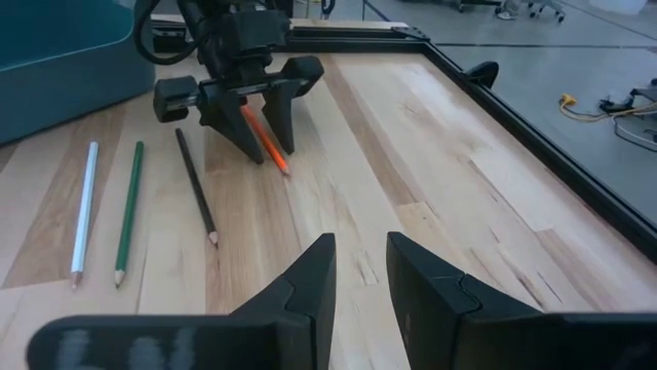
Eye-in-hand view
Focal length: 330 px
**Need depth of the point at (598, 149) from the camera.**
225.5 cm.

**Could you figure out which of the point at (165, 134) and the point at (340, 336) is farther away?**
The point at (165, 134).

**Kindly provide the distance between the point at (598, 149) and the point at (165, 134).**
277.0 cm.

